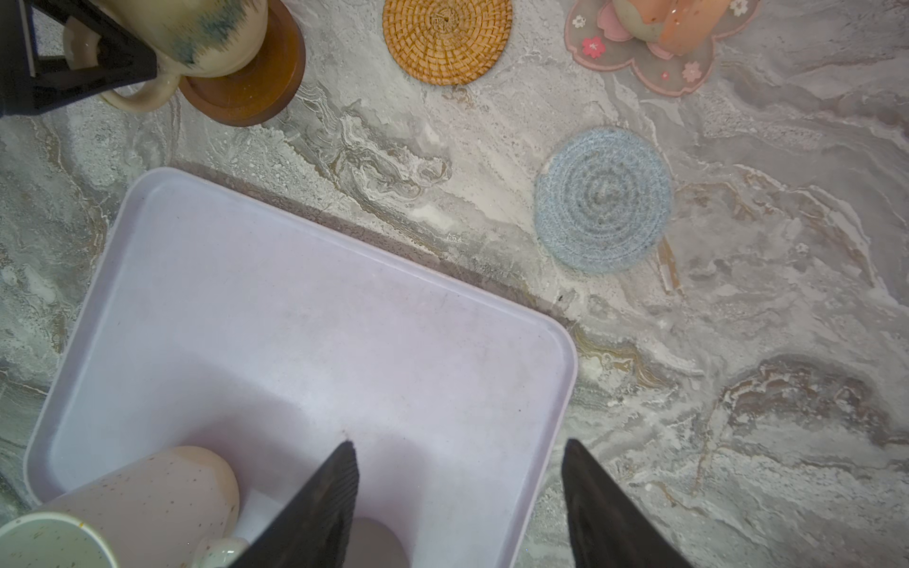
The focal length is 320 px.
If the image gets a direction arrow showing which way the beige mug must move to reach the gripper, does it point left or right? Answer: right
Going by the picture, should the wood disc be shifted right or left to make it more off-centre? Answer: left
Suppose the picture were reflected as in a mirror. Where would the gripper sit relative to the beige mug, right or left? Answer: left
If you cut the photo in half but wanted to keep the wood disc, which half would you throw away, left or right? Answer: right
